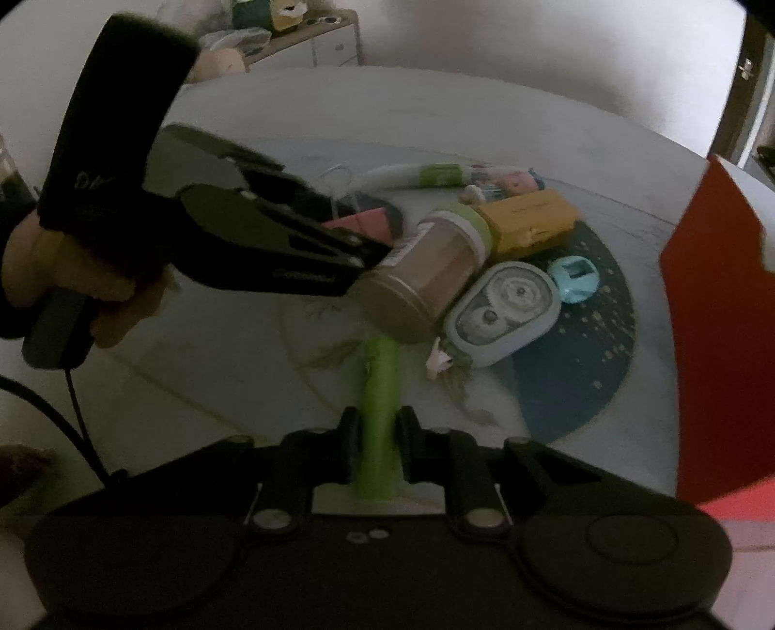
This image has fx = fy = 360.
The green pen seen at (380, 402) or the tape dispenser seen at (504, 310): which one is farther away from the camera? I'd go with the tape dispenser.
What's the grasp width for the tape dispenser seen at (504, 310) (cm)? My estimate is 4.6 cm.
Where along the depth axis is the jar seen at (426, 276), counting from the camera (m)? The depth is 0.175 m.
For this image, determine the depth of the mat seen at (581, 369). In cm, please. Roughly 18.2 cm from the viewpoint.
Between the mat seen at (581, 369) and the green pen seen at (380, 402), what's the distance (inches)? Roughly 4.9 in.
